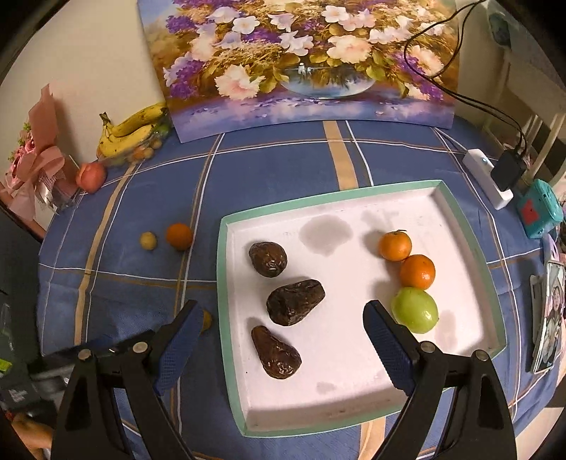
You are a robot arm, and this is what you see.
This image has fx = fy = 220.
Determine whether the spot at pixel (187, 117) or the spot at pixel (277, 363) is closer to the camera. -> The spot at pixel (277, 363) is nearer the lens.
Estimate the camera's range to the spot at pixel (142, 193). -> Somewhere near 332 mm.
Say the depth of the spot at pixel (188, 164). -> 344 mm or so.
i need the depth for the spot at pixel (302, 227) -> Somewhere near 251 mm.
